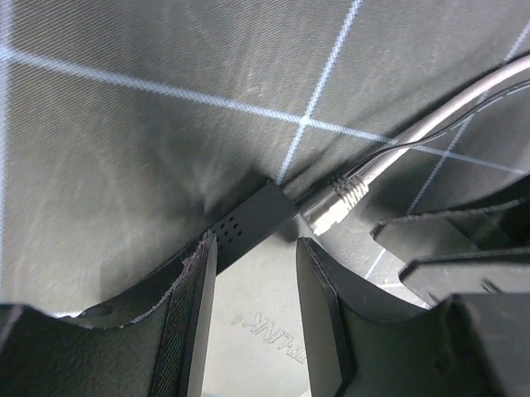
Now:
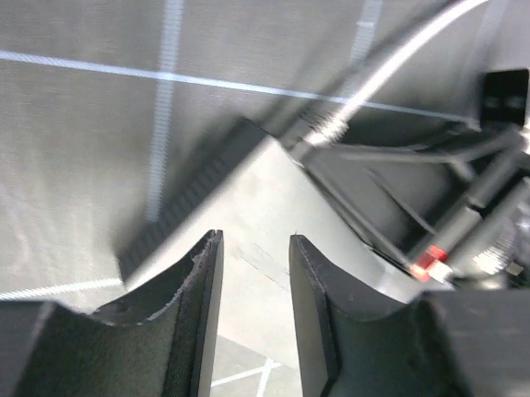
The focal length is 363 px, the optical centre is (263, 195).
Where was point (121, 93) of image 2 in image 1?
[262, 134]
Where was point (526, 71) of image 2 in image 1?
out of view
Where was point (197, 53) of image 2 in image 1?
[341, 102]
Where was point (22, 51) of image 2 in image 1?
[187, 87]
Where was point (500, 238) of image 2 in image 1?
out of view
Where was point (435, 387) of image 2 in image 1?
on the gripper
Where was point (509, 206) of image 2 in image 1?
out of view
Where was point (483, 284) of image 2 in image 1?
out of view
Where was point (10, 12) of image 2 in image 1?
[189, 49]
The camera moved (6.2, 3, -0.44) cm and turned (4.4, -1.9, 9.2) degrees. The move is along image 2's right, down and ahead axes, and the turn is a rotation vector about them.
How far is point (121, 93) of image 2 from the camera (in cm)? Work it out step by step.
Match in image 1: (262, 134)
Lens distortion: small
Corrected for the turn = (262, 134) rotated by (-4.4, 1.9, -9.2) degrees = (267, 162)
Disparity in x = 267 - 121 = 146 px
Pixels from centre = 267 - 263 = 4 px
Depth = (focal length · move right - pixels from centre · move ahead) / disparity = (363 · 6.2 - 4 · (-0.44)) / 146 = (2250.6 - (-1.76)) / 146 = 2252.36 / 146 = 15.4 cm
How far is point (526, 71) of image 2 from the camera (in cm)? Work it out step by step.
Match in image 1: out of view, so can't triangulate
Depth by eye ≈ 22.3 cm
